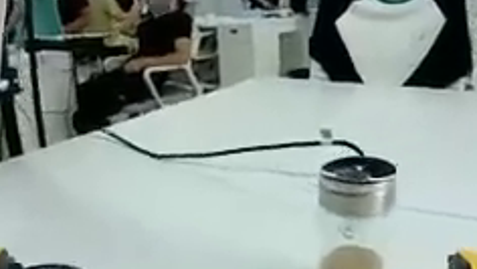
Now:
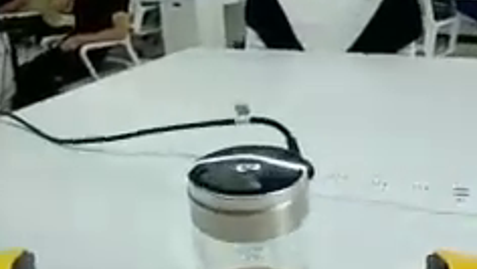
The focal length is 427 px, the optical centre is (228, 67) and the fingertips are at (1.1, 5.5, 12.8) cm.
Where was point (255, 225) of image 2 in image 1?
[361, 205]
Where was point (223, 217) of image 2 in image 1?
[340, 198]
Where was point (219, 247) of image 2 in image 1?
[333, 222]
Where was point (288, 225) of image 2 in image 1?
[381, 209]
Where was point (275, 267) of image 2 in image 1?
[363, 246]
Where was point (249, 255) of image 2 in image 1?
[345, 236]
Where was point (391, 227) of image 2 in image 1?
[434, 231]
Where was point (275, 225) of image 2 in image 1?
[374, 207]
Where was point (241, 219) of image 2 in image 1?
[352, 200]
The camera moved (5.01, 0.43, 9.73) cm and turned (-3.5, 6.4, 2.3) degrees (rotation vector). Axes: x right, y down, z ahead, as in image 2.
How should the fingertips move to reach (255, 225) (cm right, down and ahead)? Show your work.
Match in image 1: (361, 205)
Lens distortion: too large to triangulate
Depth ≈ 16.6 cm
Right of the camera ≈ 1.1 cm
Down from the camera ≈ 6.5 cm
From the fingertips = (right, down, depth) − fingertips = (1.1, 6.5, 16.6) − (1.1, 5.5, 12.8) = (0.0, 1.0, 3.8) cm
Is that point where the fingertips would close? no
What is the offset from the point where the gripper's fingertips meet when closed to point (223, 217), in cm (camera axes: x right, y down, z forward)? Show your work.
Match in image 1: (340, 198)
Lens distortion: too large to triangulate
Depth ≈ 16.9 cm
Right of the camera ≈ -0.2 cm
Down from the camera ≈ 6.2 cm
From the fingertips = (right, down, depth) − fingertips = (-0.2, 6.2, 16.9) − (1.1, 5.5, 12.8) = (-1.3, 0.7, 4.1) cm
Is that point where the fingertips would close? no
